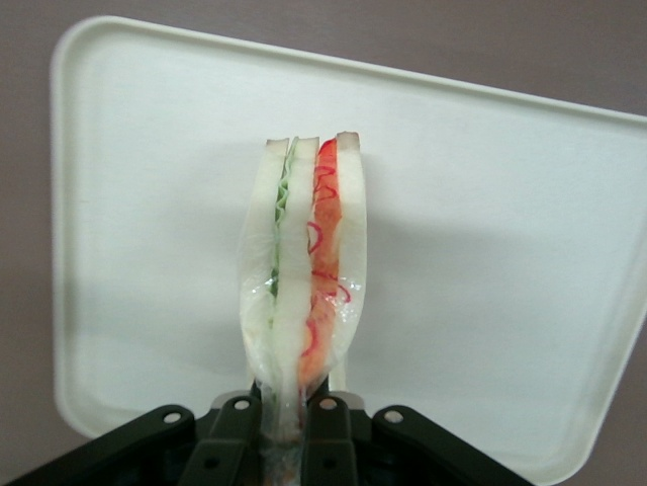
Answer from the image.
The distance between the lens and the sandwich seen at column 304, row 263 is 14 cm.
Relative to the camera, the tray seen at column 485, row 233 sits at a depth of 25 cm.
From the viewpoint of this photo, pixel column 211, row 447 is 9 cm away.
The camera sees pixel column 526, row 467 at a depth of 30 cm.
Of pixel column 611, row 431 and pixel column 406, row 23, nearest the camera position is pixel column 406, row 23.
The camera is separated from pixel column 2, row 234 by 24 cm.
